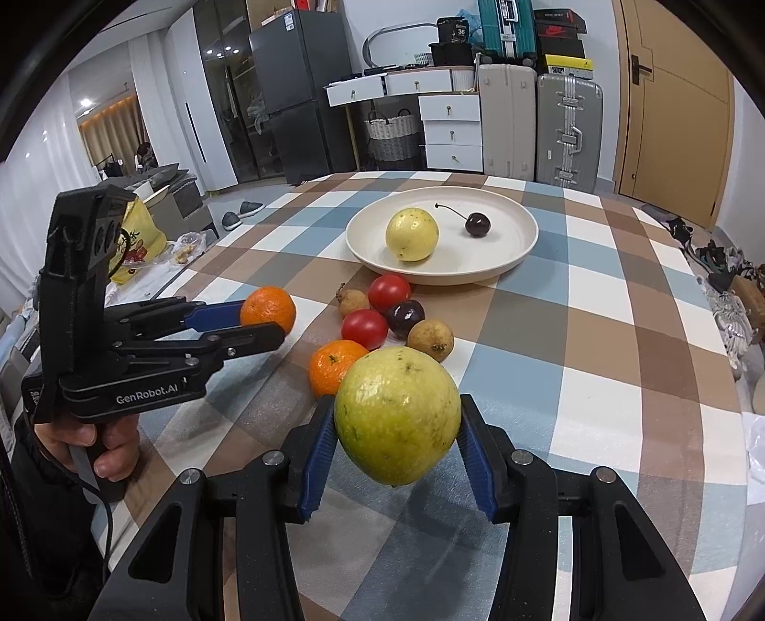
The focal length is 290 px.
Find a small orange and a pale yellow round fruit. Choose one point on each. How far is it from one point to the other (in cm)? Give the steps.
Small orange: at (330, 363), depth ~ 16.6 cm
Pale yellow round fruit: at (412, 229), depth ~ 24.2 cm
Gap in the image plane ~ 11.8 cm
Depth gap = 24.2 - 16.6 = 7.6 cm
Total distance = sqrt(gap in the image plane**2 + depth gap**2) = sqrt(11.8**2 + 7.6**2) = 14.0 cm
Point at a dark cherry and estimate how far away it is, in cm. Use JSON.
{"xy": [476, 223], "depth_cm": 28.1}
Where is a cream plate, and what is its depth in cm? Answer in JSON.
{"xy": [460, 259], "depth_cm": 27.0}
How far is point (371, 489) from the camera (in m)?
0.14
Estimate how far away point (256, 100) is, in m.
1.67
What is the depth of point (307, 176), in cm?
200.9
